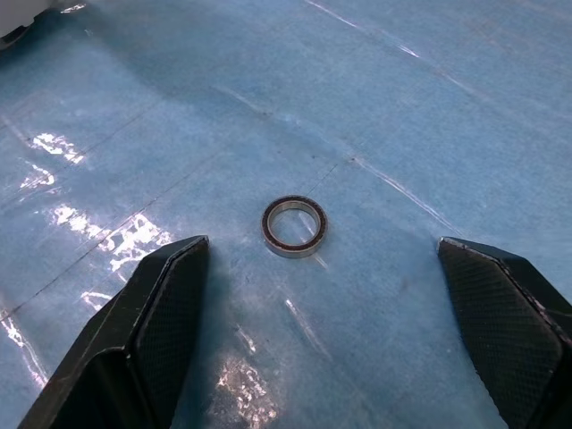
Q: Which one is closer up, the spot at x=232, y=176 or the spot at x=124, y=81?
A: the spot at x=232, y=176
Q: How far into the scene is the spot at x=22, y=205, counting from the camera, in meters?
A: 0.122 m
Q: What's the camera depth reading for the spot at x=389, y=69, in meters?
A: 0.156 m
Q: Of the two, the spot at x=181, y=289 and the spot at x=471, y=154, which one is farther back?
A: the spot at x=471, y=154
